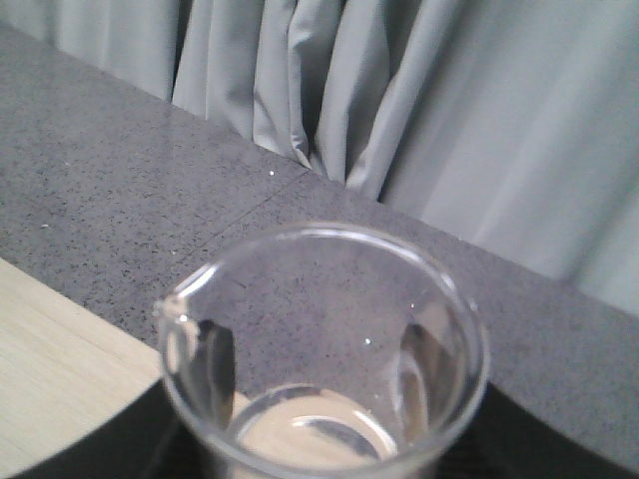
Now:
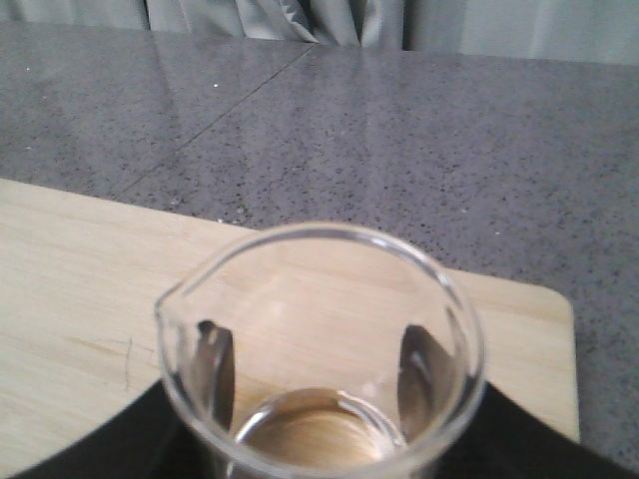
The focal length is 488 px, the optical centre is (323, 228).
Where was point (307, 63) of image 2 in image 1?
[297, 192]
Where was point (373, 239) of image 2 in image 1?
moved
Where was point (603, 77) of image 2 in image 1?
[520, 284]
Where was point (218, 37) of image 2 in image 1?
[229, 133]
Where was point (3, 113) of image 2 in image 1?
[27, 173]
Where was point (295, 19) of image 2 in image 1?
[298, 146]
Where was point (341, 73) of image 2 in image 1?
[323, 213]
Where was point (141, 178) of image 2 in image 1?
[137, 290]
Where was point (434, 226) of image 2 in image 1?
hidden
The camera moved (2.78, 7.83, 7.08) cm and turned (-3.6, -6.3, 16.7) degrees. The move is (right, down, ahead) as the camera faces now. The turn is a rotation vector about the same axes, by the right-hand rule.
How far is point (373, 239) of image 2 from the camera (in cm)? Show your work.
Same point in image 1: it moved, so can't triangulate
Estimated depth ~ 9.5 cm
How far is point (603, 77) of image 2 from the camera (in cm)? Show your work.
Same point in image 1: (520, 284)
Lens distortion: small
Without the rotation = (520, 284) rotated by (3.6, 6.3, -16.7) degrees = (588, 186)
Shift in y = 186 - 77 = 109 px
Pixels from centre = 186 - 228 = -42 px
Depth = (focal length * move down - pixels from centre * move ahead) / shift = (488 * 7.83 - (-42) * 7.08) / 109 = (3821.04 - (-297.36)) / 109 = 4118.4 / 109 = 37.8 cm
